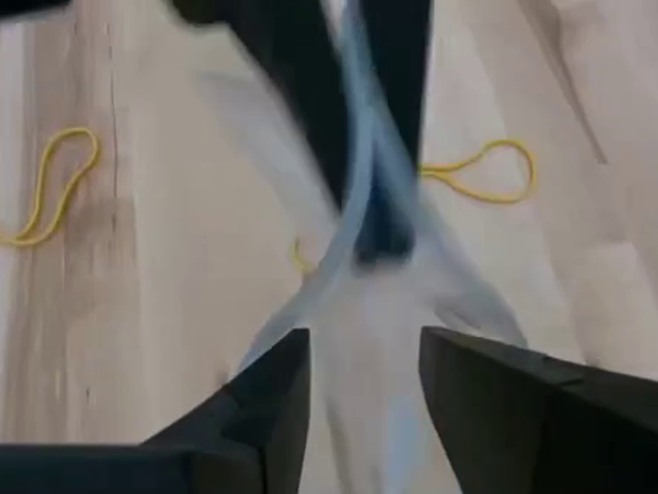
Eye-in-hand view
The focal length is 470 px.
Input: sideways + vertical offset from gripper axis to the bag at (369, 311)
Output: right by 0.6 inches and down by 2.2 inches
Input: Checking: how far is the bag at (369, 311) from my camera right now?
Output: 9.8 inches
